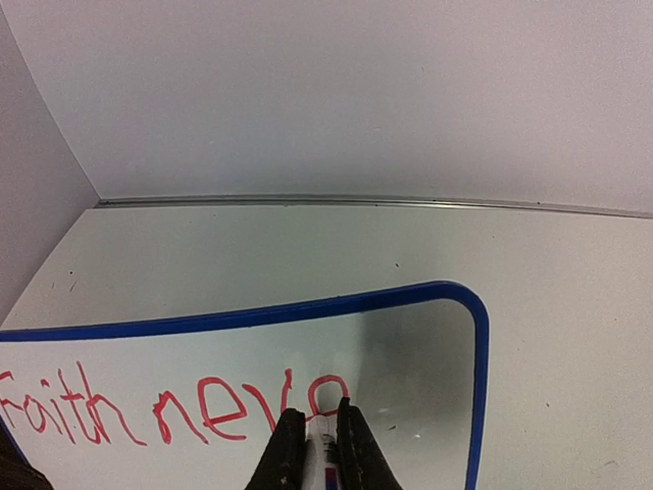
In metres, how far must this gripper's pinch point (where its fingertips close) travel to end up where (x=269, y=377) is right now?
0.041

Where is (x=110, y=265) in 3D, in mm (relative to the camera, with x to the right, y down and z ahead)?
(-330, 31, 493)

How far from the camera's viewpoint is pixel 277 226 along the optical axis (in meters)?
0.474

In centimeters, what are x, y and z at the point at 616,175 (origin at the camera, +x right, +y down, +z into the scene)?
(40.2, -9.6, 34.9)

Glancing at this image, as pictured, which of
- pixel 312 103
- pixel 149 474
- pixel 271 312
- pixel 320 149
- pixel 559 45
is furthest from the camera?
pixel 320 149

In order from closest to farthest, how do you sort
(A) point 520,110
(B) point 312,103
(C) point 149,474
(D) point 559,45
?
1. (C) point 149,474
2. (D) point 559,45
3. (A) point 520,110
4. (B) point 312,103

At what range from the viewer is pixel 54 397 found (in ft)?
0.462

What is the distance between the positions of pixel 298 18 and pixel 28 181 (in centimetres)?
58.1

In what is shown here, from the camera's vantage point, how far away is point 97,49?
16.31 inches

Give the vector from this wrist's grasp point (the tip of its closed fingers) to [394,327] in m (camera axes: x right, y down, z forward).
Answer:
(0.025, -0.022, 0.030)

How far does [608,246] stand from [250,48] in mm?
507

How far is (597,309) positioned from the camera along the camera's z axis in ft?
0.934

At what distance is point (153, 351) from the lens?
0.129 m

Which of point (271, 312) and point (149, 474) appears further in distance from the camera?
point (149, 474)

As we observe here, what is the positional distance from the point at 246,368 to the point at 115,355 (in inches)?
2.37

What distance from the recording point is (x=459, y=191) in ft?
1.489

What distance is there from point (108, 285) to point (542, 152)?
62.8 cm

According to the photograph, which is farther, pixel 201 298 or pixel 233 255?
pixel 233 255

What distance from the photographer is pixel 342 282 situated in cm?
38.6

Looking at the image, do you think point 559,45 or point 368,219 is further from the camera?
point 368,219

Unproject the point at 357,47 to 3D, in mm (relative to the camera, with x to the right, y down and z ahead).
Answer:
(44, -224, 351)

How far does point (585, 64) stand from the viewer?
0.904ft

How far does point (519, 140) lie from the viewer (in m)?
0.372

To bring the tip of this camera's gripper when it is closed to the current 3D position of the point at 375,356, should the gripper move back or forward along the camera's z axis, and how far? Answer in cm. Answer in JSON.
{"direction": "forward", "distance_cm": 3.2}

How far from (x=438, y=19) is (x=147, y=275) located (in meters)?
0.488

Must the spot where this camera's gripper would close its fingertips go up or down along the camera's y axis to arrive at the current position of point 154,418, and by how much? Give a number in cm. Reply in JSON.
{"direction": "down", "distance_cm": 2.8}

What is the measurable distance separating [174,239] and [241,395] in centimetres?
42.2
